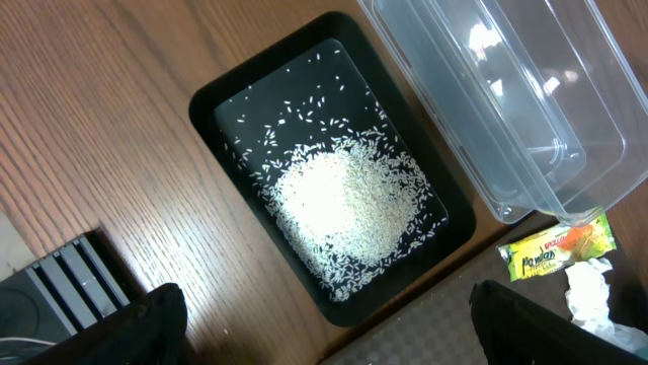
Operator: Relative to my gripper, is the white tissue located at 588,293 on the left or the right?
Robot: right
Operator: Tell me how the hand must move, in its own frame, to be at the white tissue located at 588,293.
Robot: 0.305 m to the right, 0.209 m down, 0.214 m forward.
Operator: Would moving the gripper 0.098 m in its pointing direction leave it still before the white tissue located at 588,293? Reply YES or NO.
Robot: YES.
